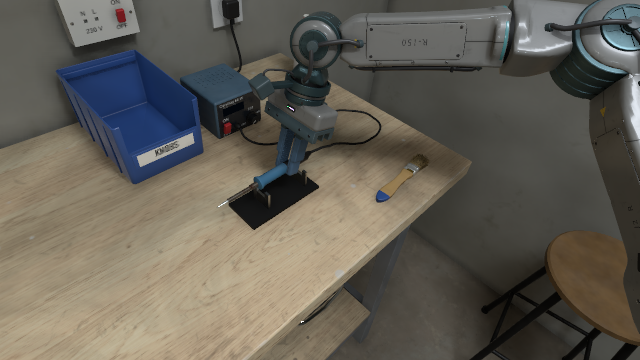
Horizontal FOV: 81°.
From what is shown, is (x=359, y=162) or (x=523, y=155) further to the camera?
(x=523, y=155)

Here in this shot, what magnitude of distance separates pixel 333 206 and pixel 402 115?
949 mm

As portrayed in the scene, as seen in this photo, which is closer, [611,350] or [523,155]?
[523,155]

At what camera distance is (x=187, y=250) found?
574 mm

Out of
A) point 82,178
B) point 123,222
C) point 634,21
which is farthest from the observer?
point 82,178

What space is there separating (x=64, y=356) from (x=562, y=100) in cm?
125.6

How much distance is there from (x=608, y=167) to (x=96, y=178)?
776 mm

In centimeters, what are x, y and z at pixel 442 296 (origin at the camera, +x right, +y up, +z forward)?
(50.5, -48.0, 154.2)

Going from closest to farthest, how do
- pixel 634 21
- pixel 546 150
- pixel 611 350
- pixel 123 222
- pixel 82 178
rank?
pixel 634 21 < pixel 123 222 < pixel 82 178 < pixel 546 150 < pixel 611 350

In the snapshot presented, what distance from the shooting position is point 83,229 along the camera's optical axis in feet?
1.923

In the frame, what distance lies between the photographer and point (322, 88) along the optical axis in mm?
540

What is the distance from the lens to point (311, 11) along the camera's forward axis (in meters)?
1.084

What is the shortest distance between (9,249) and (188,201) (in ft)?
0.844

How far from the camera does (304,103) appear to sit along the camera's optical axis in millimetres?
546

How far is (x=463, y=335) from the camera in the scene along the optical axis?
56.24 inches

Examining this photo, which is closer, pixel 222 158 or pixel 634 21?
pixel 634 21

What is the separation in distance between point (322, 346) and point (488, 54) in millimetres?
938

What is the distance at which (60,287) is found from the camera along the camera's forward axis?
51.5 centimetres

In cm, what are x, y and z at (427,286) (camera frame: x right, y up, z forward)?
(45.1, -44.7, 157.0)

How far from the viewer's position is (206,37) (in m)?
0.888

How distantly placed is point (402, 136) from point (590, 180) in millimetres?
689

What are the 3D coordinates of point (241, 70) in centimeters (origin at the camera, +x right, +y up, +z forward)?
(-20.7, 28.8, 98.5)

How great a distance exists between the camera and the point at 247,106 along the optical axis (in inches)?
30.42
